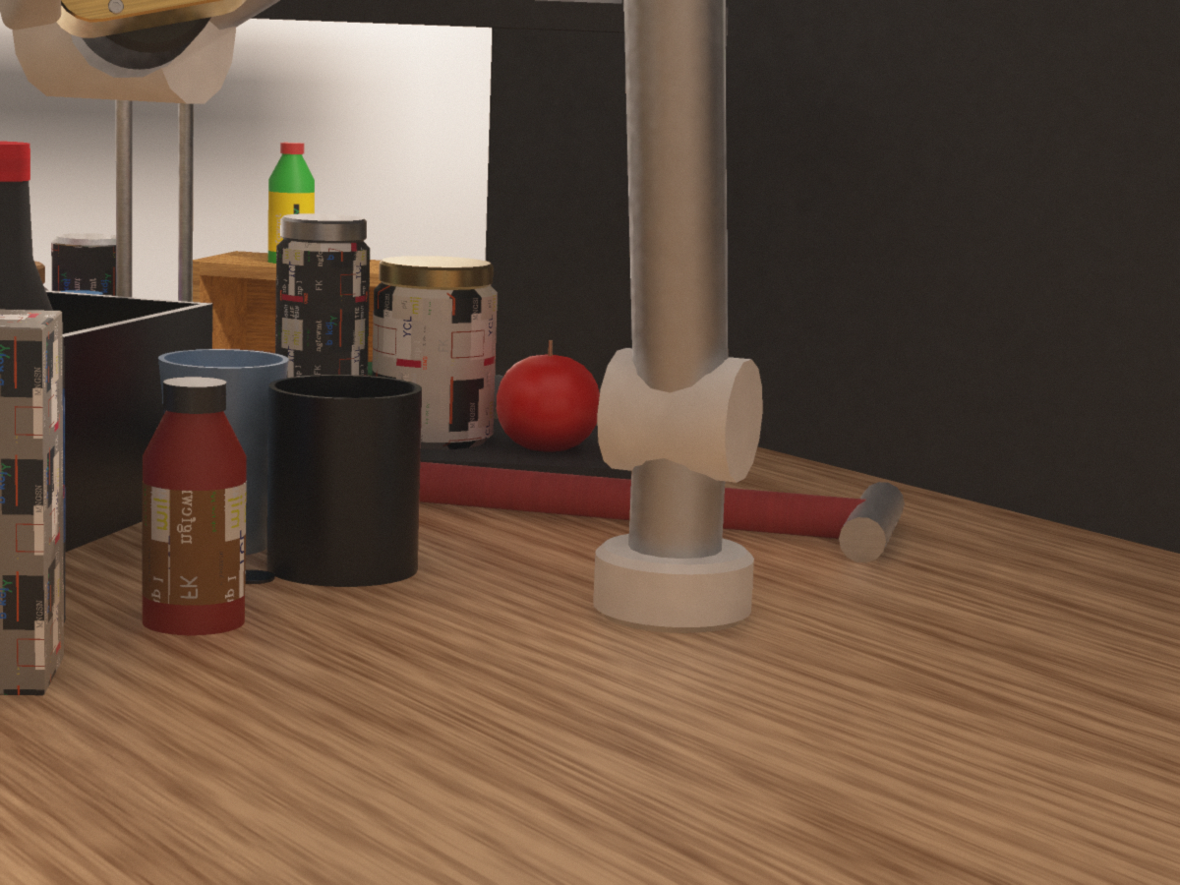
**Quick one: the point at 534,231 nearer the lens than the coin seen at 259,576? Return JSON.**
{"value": false}

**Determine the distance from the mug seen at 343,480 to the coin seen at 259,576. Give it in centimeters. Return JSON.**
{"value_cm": 7.2}

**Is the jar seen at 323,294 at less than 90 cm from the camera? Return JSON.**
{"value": false}

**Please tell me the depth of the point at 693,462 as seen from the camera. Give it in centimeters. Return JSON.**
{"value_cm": 108.7}

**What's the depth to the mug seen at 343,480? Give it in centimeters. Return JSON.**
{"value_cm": 114.8}

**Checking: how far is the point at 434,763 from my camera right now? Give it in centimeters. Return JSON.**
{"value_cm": 88.4}

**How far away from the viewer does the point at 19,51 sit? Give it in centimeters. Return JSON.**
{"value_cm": 88.4}

